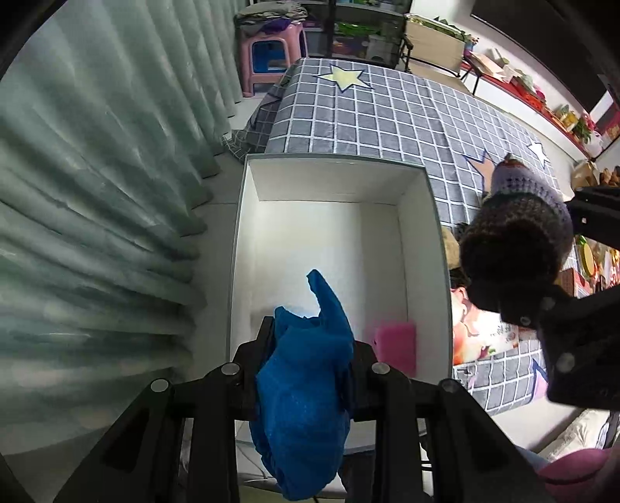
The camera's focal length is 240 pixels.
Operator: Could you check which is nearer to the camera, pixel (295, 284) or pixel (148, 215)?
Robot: Pixel (295, 284)
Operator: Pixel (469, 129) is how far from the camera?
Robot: About 38.4 cm
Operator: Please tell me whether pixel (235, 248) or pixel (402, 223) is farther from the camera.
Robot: Pixel (402, 223)
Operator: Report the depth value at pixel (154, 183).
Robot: About 54.9 cm
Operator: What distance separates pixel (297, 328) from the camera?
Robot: About 8.6 cm
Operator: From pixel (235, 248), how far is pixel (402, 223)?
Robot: About 22.3 cm
